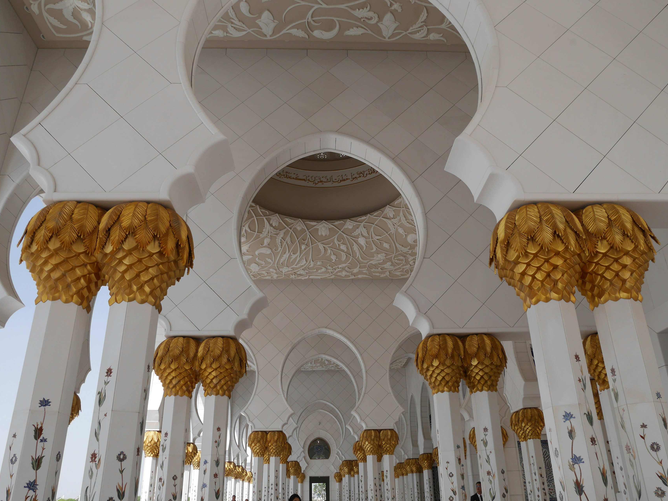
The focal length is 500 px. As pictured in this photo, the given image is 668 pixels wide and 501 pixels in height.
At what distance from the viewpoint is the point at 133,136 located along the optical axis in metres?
2.97

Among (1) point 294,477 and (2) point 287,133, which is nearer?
(2) point 287,133

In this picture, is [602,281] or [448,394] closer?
[602,281]

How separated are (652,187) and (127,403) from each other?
10.2 feet

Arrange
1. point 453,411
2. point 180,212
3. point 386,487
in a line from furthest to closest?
point 386,487 > point 453,411 > point 180,212

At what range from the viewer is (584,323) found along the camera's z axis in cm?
477

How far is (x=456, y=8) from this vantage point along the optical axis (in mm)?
3457

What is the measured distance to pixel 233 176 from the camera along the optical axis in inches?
214

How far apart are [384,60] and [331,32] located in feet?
2.47

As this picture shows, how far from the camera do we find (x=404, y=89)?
599 cm

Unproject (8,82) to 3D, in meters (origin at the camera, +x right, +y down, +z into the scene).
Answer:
(-3.52, -1.83, 5.43)

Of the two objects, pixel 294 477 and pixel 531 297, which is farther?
pixel 294 477

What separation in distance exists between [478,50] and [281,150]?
266 centimetres

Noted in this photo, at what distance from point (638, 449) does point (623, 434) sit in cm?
12

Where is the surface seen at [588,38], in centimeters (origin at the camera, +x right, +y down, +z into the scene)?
(168, -140, 326)

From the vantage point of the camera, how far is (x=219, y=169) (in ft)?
10.4

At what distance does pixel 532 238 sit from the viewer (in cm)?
273

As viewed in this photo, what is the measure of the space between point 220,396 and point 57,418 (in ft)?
9.13

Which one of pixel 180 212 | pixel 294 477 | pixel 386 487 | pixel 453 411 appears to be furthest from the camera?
pixel 294 477

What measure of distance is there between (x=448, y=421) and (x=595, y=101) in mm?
3287

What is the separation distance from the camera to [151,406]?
37.0 feet

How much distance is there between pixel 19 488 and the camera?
2.27m

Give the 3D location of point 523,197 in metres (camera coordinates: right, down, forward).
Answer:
(1.07, -0.30, 2.80)
